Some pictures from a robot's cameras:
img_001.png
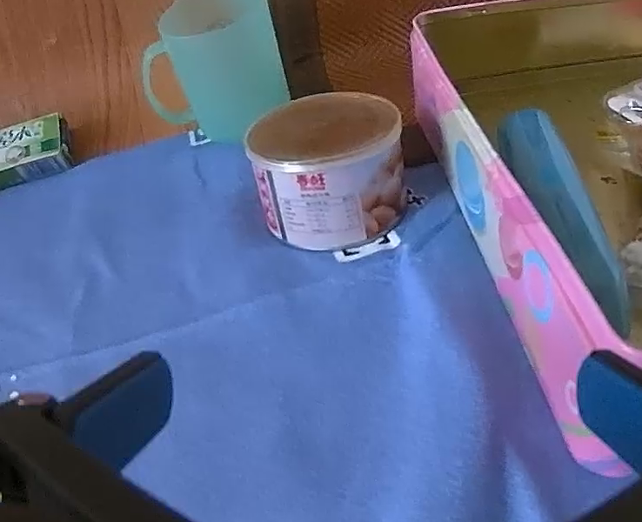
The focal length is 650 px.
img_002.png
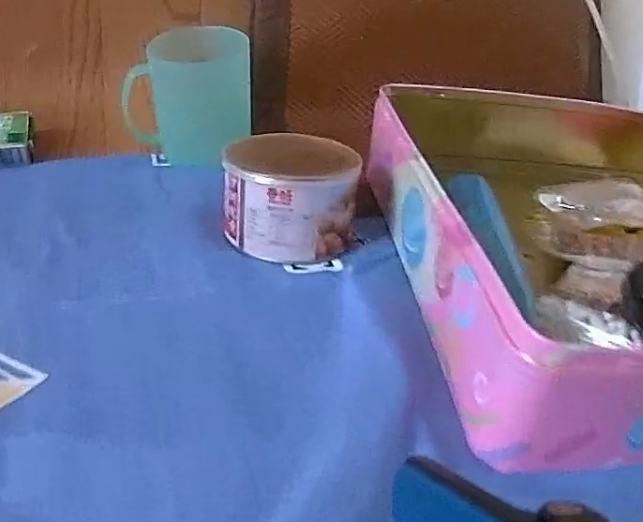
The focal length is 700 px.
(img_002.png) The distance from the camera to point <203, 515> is 25.6 cm.
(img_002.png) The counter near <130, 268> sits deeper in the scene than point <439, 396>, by 7.6 cm.
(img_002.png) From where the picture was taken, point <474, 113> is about 54.7 cm away.
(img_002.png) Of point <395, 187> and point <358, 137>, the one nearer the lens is point <395, 187>.
